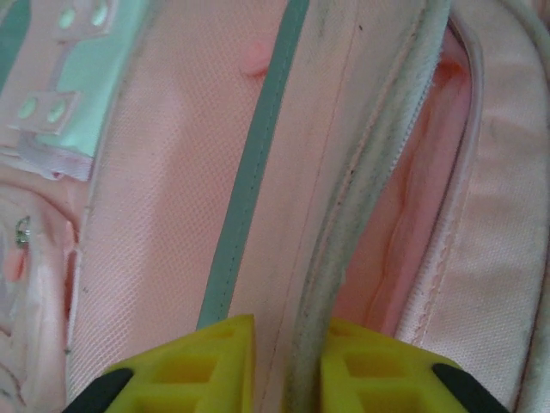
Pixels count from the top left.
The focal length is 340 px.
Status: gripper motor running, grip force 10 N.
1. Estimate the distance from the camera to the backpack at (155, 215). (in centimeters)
13.2 cm
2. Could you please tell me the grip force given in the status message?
10 N
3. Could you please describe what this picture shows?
A close-up of a pale pink fabric bag with green and mint details, with the yellow fingers of a gripper at its partly open edge.
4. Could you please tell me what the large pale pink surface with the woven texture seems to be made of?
It seems to be made of woven fabric.
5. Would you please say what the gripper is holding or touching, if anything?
The edge of the pink bag
